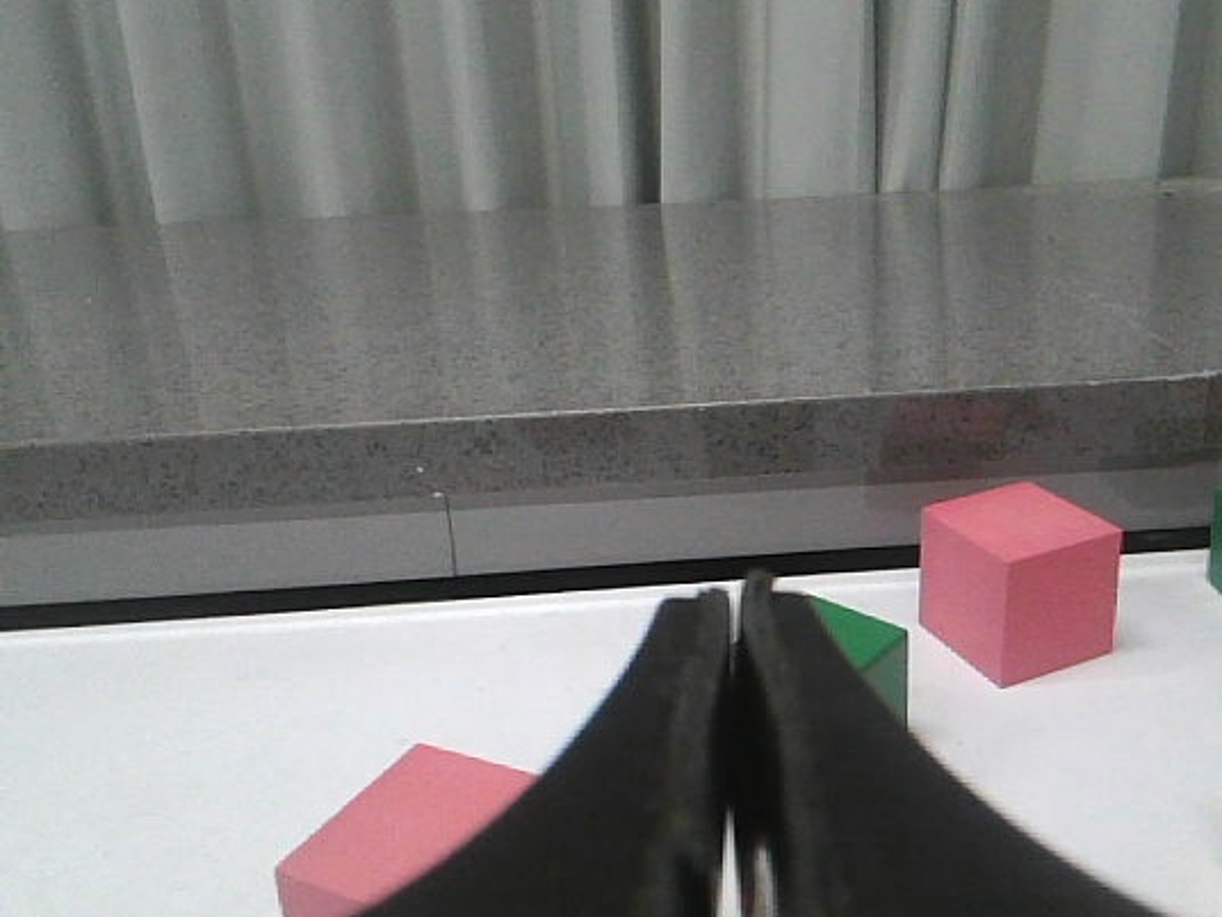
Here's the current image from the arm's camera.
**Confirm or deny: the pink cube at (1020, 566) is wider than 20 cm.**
no

